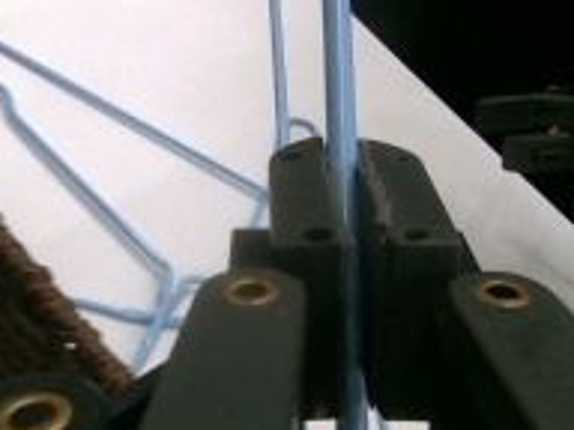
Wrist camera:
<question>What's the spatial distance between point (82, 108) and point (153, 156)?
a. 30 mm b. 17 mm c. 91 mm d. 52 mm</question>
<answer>d</answer>
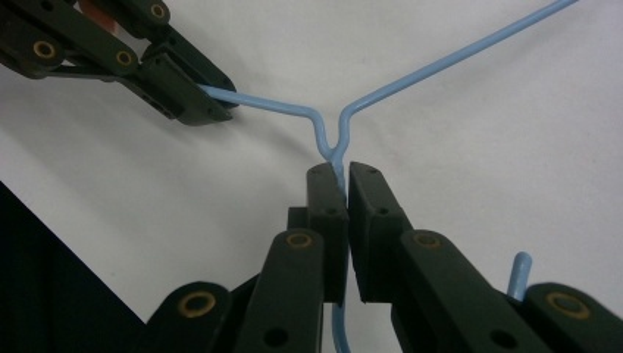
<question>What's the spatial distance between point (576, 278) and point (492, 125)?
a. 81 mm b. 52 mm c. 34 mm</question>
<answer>a</answer>
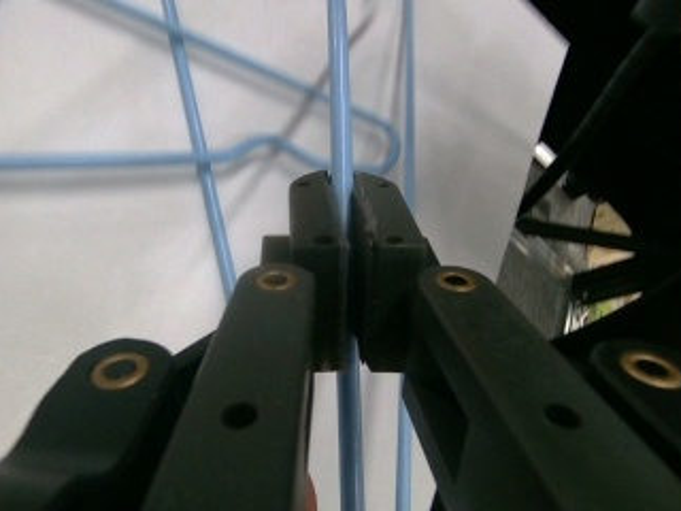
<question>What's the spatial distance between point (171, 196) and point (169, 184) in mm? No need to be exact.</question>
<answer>5 mm</answer>
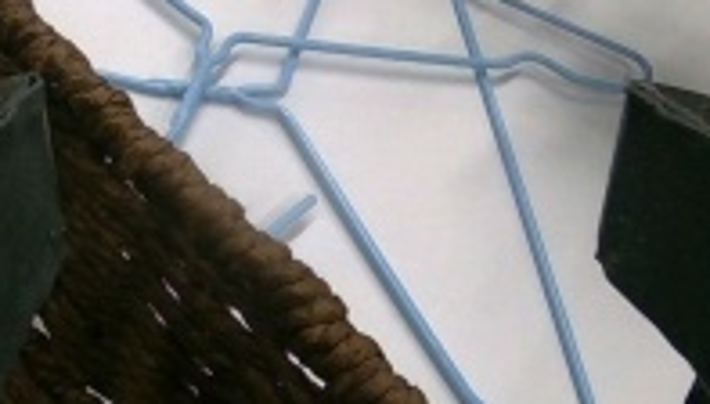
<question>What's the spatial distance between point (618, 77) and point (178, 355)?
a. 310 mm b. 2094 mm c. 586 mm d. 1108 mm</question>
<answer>a</answer>
